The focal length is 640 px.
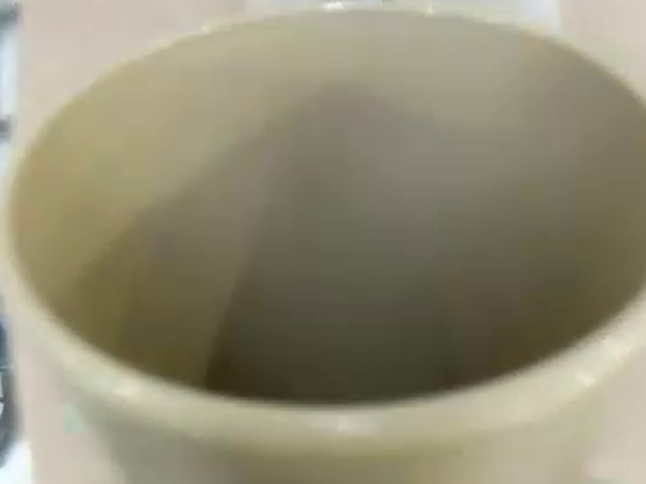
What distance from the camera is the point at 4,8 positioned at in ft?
2.035

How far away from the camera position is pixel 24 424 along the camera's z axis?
17.48 inches

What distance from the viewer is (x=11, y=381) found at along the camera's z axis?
587 mm

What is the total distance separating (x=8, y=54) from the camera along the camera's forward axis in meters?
0.623

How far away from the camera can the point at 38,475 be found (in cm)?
43.9

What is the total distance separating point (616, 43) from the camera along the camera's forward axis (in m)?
0.474

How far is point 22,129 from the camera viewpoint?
0.469 metres

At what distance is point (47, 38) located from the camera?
1.578ft

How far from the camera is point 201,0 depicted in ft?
1.586
